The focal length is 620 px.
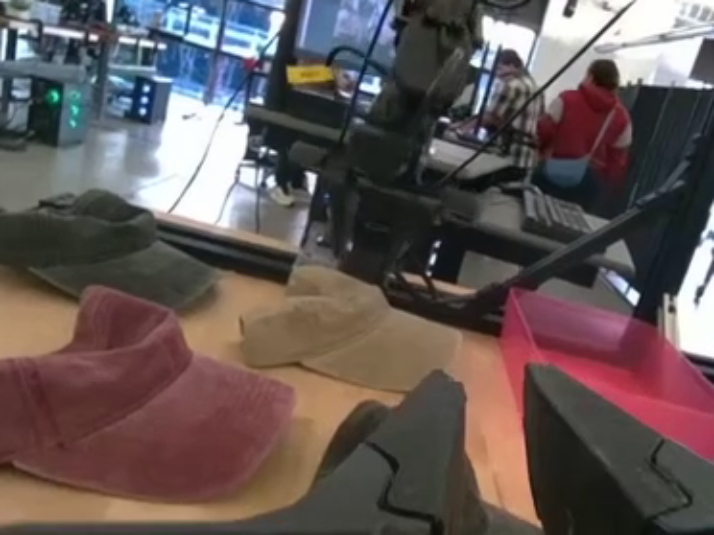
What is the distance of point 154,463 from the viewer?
0.37 metres

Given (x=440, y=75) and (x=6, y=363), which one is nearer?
(x=6, y=363)

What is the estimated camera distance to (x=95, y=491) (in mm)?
361

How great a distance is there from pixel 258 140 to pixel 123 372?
0.95 metres

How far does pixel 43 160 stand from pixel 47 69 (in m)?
0.83

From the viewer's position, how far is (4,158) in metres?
4.32

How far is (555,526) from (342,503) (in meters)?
0.04

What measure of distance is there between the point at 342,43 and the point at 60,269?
0.86 m

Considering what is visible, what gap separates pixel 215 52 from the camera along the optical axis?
5272 mm

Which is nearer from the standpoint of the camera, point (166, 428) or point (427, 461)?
point (427, 461)

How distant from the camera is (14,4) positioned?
15.642 feet

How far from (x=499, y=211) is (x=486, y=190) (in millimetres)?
181

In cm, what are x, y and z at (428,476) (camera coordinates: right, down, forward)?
(0.8, 2.2, 6.6)

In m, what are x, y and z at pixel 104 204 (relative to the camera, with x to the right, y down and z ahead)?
(-0.257, -0.065, 0.676)

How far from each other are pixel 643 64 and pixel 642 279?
4.67 metres

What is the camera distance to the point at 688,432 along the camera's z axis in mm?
511

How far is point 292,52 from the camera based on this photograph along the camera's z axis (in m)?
1.17

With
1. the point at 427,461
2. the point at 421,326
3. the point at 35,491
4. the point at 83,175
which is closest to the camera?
the point at 427,461

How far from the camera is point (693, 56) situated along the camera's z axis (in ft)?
14.78

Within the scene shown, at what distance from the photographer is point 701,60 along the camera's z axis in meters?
4.48

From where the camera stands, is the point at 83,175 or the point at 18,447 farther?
the point at 83,175

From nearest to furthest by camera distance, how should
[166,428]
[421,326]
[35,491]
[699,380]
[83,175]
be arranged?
1. [35,491]
2. [166,428]
3. [699,380]
4. [421,326]
5. [83,175]

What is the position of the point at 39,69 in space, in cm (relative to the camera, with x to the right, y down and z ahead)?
(-231.2, -145.3, 486.4)
